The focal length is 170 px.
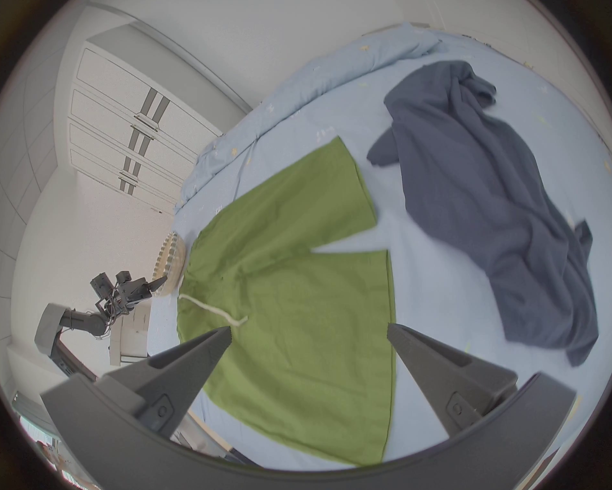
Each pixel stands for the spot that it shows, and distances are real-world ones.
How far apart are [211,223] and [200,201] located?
36.8cm

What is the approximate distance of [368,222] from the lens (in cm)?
19.7

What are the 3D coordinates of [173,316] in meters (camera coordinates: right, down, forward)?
(-0.473, 0.257, 0.470)

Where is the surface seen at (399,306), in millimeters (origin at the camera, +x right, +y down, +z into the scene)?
(98, 65, 155)

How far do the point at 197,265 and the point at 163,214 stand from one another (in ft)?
7.50

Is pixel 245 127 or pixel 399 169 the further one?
pixel 245 127

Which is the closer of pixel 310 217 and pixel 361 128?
pixel 310 217

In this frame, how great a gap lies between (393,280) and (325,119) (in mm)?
408

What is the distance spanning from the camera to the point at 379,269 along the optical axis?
7.08 inches

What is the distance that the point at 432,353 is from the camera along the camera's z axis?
0.05 metres

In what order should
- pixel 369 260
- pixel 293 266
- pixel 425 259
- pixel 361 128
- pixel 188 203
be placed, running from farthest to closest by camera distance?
1. pixel 188 203
2. pixel 361 128
3. pixel 293 266
4. pixel 369 260
5. pixel 425 259

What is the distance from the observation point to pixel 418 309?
14.3cm

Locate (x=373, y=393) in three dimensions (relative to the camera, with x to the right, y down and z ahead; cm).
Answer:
(7.0, 15.5, 13.0)

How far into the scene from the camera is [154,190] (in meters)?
1.43

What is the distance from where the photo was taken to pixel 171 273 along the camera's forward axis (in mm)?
458

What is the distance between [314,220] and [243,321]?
8.27 inches

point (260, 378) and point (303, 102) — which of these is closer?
point (260, 378)

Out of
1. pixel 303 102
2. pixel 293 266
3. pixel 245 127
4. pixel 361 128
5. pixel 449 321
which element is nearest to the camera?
pixel 449 321

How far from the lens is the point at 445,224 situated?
14.1 cm

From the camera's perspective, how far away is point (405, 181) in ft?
0.60

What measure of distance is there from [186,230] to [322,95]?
0.79m

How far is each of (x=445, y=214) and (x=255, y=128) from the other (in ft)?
2.23

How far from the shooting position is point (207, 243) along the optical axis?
370 mm
